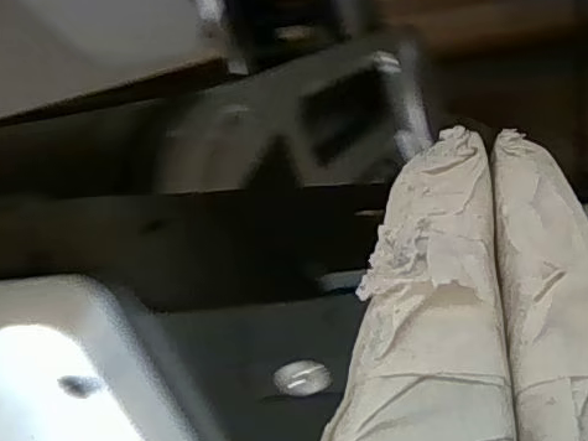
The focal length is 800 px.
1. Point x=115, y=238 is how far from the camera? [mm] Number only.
244
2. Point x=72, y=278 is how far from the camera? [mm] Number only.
238
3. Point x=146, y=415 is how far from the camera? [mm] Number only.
231
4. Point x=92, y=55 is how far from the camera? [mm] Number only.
865
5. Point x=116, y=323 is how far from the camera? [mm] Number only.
226
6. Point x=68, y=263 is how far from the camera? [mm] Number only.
244
